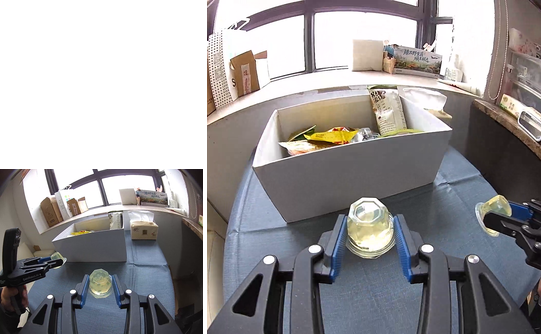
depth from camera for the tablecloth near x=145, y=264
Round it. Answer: ~23cm.
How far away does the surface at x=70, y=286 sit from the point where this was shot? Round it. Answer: ~24cm.
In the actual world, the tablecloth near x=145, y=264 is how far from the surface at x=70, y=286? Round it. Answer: ~26cm.
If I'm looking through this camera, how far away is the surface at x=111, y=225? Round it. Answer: ~32cm.
